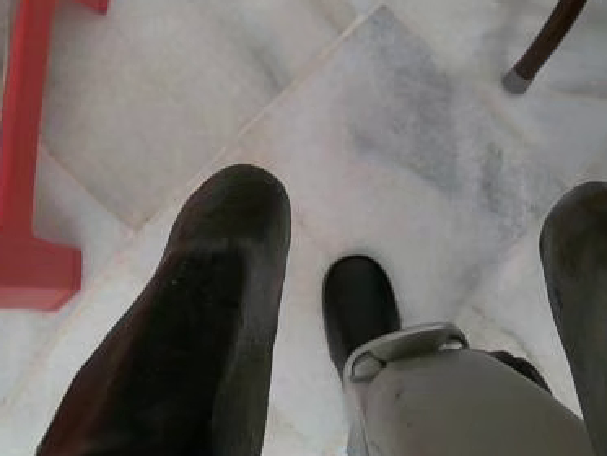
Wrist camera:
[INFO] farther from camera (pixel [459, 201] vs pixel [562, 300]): pixel [459, 201]
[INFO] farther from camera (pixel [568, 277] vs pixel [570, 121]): pixel [570, 121]
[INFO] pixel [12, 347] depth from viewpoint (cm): 66
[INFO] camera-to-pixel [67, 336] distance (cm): 66
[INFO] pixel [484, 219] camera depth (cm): 65
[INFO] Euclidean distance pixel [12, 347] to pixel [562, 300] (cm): 66
